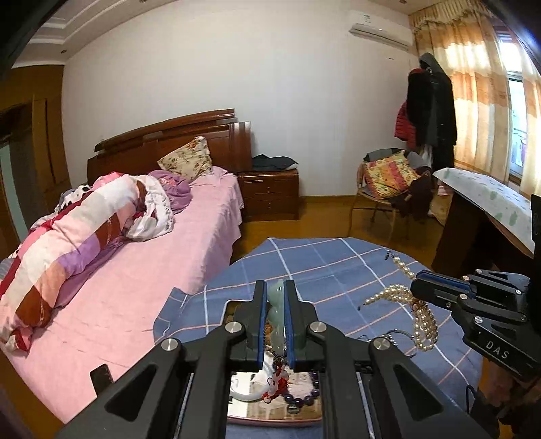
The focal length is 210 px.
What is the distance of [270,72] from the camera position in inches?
63.44

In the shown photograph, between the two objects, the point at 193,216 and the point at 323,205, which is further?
the point at 323,205

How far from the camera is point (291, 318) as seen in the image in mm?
85

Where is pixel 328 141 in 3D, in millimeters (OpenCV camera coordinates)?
(593, -976, 2010)

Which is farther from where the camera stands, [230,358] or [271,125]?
[271,125]

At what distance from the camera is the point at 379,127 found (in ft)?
6.336

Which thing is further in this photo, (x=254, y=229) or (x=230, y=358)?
(x=254, y=229)

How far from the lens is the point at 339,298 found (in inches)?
15.03

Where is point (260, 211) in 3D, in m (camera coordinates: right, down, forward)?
(-0.114, -0.203, 1.900)

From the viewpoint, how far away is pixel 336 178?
222.5 cm

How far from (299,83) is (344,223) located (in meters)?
1.487

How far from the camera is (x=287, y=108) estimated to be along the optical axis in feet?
5.960

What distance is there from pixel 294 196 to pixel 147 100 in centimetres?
190.1

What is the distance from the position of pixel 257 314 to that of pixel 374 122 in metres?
2.503

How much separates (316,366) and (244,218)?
1.887m

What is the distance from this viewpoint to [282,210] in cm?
191.5

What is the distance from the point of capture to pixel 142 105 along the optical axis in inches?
63.13

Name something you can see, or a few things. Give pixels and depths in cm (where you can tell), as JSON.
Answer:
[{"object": "desk", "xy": [490, 202]}, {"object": "pale green jade pendant", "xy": [276, 303], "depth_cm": 11.6}, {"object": "table", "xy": [321, 263], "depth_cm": 47.1}, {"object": "silver bangle", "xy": [390, 334]}, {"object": "pink bed", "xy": [135, 287], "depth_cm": 59.8}, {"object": "pearl necklace", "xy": [423, 324]}]
